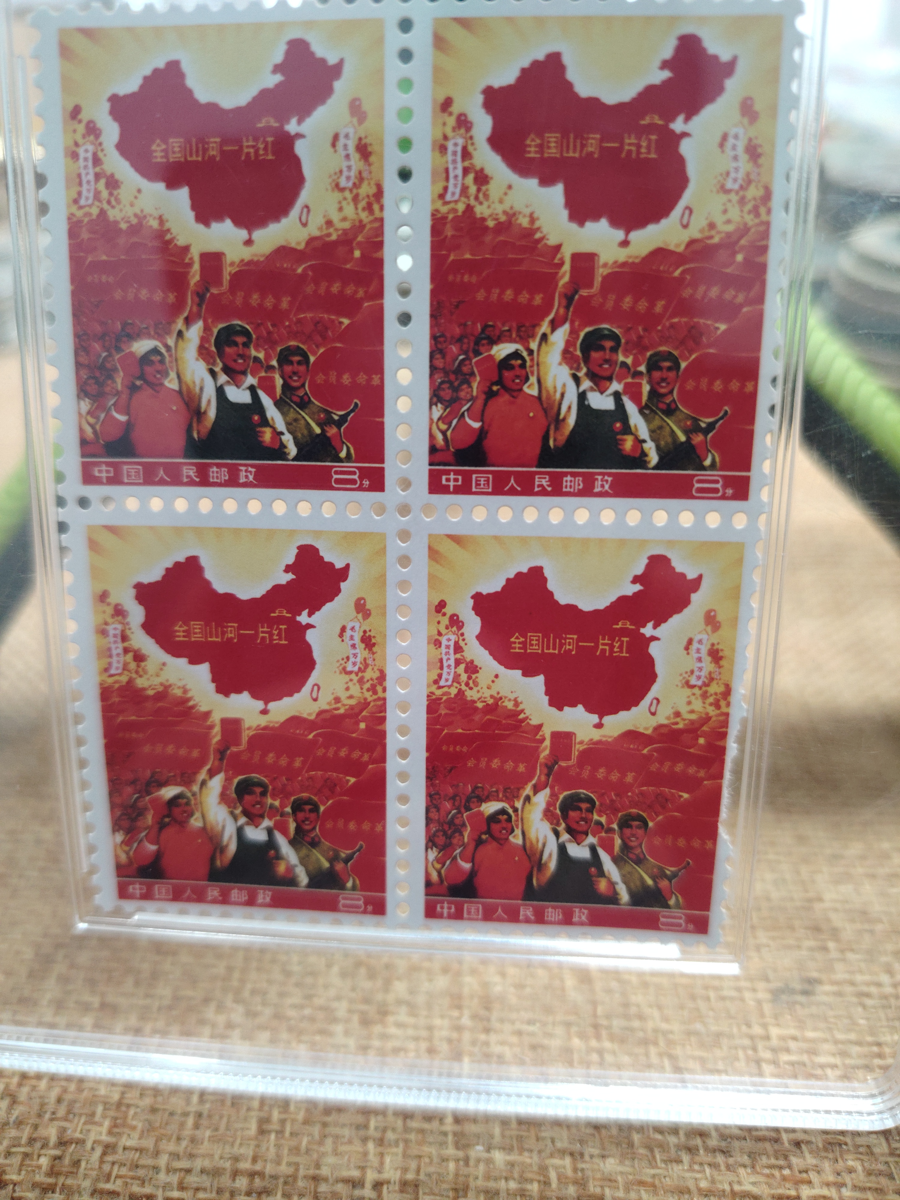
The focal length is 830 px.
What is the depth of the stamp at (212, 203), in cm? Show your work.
Edge pixels: (221, 21), (221, 487)
Actual size ≈ 3.9 cm
Size in the image = 487 − 21 = 466 px
Distance from the camera = focal length × actual size ÷ size in the image = 830 × 3.9 ÷ 466 = 6.9 cm
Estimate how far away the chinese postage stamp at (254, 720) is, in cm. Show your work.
Edge pixels: (235, 529), (235, 905)
Actual size ≈ 3.5 cm
Size in the image = 905 − 529 = 376 px
Distance from the camera = focal length × actual size ÷ size in the image = 830 × 3.5 ÷ 376 = 7.7 cm
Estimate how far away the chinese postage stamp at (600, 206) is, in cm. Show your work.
Edge pixels: (603, 15), (603, 497)
Actual size ≈ 3.9 cm
Size in the image = 497 − 15 = 482 px
Distance from the camera = focal length × actual size ÷ size in the image = 830 × 3.9 ÷ 482 = 6.7 cm
